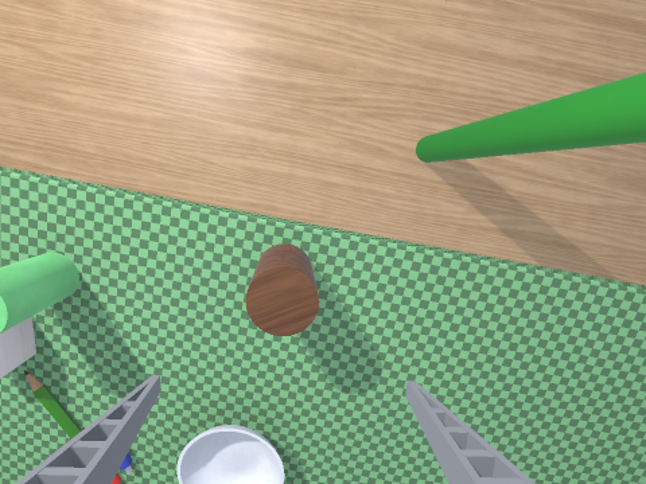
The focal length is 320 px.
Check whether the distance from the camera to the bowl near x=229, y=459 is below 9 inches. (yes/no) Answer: no
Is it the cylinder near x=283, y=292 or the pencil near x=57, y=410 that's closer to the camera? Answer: The nearer to the camera, of the cylinder near x=283, y=292 and the pencil near x=57, y=410, is the cylinder.
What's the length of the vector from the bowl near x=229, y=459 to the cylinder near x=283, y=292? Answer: The straight-line distance between the bowl near x=229, y=459 and the cylinder near x=283, y=292 is 9 inches.
